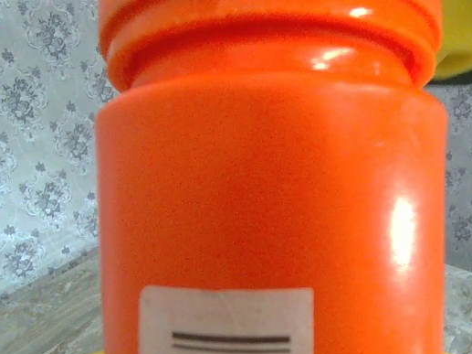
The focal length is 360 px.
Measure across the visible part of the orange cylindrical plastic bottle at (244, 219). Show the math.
Real size ≈ 4.9 cm
Endpoints: (100, 219), (443, 219)
Size in pixels = 443 - 100 = 343 px
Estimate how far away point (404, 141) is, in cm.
4.6
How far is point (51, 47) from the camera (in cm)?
42.6
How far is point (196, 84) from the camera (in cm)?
4.3
